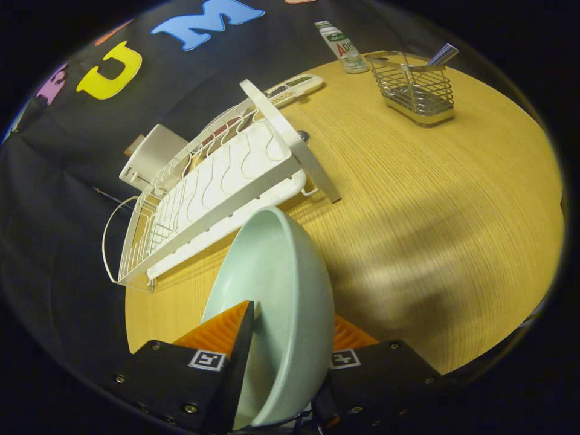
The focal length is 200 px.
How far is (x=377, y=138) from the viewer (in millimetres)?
212

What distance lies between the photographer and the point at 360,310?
128 millimetres

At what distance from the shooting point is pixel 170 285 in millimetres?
285

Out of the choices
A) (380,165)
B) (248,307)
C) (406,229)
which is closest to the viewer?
(248,307)

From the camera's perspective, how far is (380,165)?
189 millimetres

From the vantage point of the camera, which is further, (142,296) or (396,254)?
(142,296)

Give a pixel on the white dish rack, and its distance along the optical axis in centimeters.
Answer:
[213,187], 33.3 centimeters

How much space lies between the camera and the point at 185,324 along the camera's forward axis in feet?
0.712

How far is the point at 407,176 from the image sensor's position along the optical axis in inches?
6.52

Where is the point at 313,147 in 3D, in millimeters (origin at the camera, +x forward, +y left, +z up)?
(264, -34, 114)

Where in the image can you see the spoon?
(443, 55)

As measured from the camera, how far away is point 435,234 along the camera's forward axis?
12.6 centimetres

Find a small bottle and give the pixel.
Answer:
[342,46]

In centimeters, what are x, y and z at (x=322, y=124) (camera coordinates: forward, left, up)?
(28.5, -5.5, 17.4)

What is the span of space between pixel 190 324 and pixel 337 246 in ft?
0.766

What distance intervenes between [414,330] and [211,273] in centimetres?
24.3

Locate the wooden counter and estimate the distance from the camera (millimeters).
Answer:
(431,200), 142 millimeters

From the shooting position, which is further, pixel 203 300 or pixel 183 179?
pixel 183 179

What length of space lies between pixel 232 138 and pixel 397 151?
335 mm

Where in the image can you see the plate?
[273, 290]

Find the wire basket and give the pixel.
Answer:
[417, 91]

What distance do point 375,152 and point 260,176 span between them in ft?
0.472

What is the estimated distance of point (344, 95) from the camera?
1.007 feet
